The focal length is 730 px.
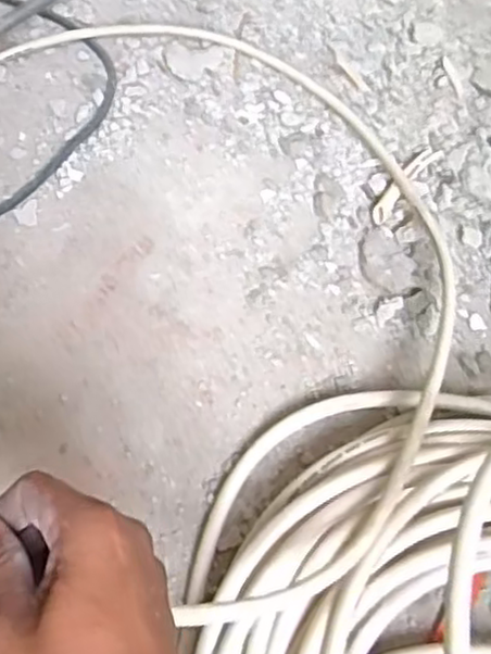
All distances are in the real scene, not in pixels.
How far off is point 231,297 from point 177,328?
0.158ft

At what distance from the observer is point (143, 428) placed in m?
0.52

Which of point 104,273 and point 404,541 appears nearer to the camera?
point 404,541

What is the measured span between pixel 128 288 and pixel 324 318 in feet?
0.48

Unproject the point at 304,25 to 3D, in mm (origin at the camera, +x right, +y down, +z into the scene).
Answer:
(57, -282, 659)

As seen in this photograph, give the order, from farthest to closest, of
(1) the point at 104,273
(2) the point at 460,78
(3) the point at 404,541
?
(2) the point at 460,78 → (1) the point at 104,273 → (3) the point at 404,541

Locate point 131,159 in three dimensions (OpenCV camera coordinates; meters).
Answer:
(-0.095, -0.142, 0.597)

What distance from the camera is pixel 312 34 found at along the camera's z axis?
0.66 m

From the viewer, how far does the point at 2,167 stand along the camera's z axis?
0.58m

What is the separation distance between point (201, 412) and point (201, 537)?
0.08 m

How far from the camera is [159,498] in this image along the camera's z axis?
50.1 centimetres

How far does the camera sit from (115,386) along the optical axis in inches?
20.71

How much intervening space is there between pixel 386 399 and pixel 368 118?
0.24 metres

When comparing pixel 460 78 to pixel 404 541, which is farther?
pixel 460 78

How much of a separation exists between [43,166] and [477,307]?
0.35m

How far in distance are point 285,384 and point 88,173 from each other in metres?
0.23

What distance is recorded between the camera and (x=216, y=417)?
1.729ft

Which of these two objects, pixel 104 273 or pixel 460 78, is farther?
pixel 460 78

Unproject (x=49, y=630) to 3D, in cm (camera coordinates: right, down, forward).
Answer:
(-7.3, 10.8, 28.6)

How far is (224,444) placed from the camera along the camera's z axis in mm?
521

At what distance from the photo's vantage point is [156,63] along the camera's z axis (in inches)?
24.80

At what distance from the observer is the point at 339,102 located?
62.9cm

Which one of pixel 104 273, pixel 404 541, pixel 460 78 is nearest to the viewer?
pixel 404 541
